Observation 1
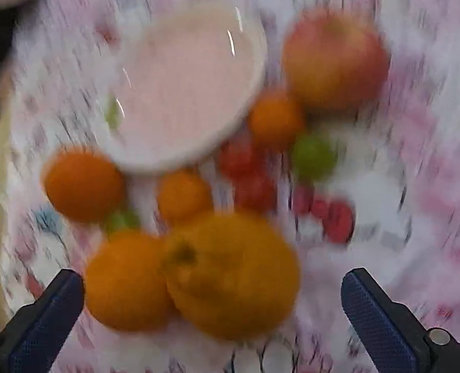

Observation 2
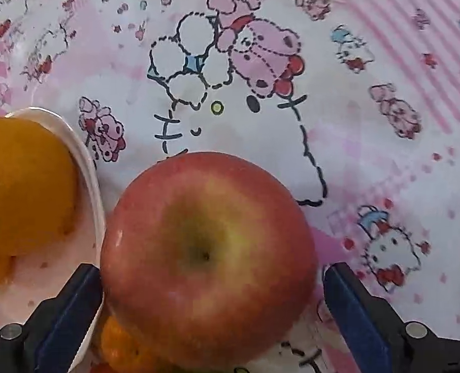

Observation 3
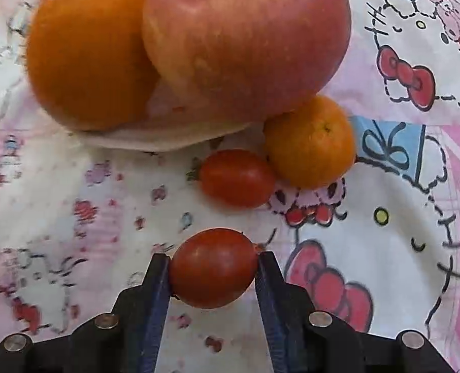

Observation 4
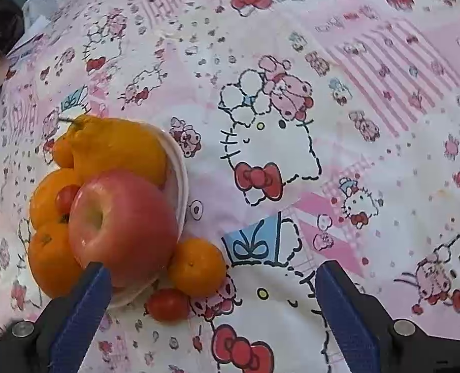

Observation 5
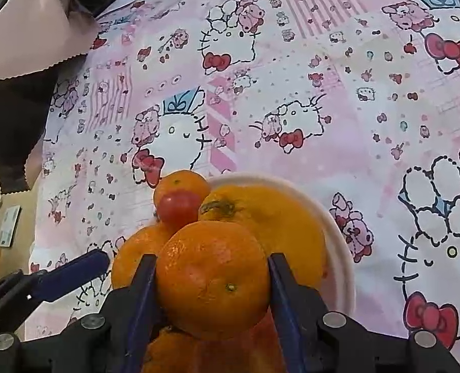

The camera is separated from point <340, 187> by 0.23 meters.
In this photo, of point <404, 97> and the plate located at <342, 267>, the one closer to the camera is the plate located at <342, 267>.
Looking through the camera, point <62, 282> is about 0.18 meters away.
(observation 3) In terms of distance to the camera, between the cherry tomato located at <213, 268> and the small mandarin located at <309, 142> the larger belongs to the small mandarin.
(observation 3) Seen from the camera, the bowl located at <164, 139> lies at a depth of 0.15 meters.
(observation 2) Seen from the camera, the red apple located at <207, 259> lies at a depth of 0.09 meters.
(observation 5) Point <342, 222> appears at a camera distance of 0.22 meters.
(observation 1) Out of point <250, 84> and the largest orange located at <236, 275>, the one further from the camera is point <250, 84>.
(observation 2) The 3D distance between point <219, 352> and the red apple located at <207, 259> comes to 0.03 meters.
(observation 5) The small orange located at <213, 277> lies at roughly 0.10 meters from the camera.
